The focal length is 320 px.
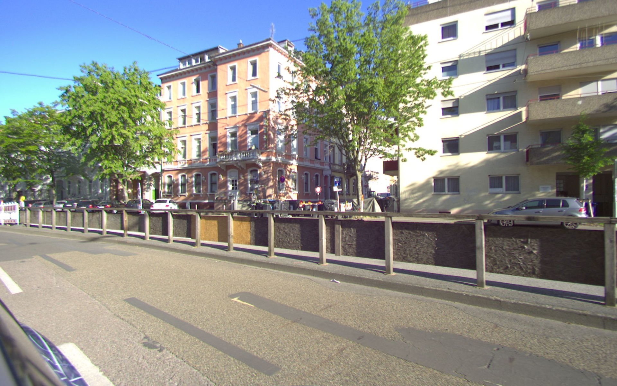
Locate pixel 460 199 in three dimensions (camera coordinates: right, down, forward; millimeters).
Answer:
(11291, 542, 22998)

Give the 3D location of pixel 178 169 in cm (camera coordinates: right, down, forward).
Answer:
(-1435, -251, 3662)

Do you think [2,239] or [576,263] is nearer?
[576,263]

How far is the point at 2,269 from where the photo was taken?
24.7 ft

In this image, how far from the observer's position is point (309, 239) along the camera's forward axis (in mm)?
6673

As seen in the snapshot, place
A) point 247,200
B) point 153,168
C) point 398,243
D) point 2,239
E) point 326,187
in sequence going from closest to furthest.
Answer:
1. point 398,243
2. point 2,239
3. point 247,200
4. point 153,168
5. point 326,187

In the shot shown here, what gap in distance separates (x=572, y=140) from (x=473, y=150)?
19.2ft

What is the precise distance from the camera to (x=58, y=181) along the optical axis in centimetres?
3996

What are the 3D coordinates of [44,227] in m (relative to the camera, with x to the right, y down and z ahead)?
(-12.26, 1.66, 15.13)

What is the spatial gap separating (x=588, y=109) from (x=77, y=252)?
85.5 ft

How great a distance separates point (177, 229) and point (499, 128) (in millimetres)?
21816

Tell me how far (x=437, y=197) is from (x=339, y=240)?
19834 mm

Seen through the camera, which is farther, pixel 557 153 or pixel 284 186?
pixel 284 186

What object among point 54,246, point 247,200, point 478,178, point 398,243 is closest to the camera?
point 398,243

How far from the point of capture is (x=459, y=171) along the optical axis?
23.1 meters

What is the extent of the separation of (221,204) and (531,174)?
974 inches

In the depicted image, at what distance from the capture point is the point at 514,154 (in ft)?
70.8

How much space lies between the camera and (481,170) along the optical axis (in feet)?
73.6

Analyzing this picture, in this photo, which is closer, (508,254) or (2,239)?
(508,254)

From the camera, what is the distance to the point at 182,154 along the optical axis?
37106mm

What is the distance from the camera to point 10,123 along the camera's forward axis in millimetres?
43224

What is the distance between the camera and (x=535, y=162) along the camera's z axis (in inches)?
779

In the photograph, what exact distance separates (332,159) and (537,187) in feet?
81.1
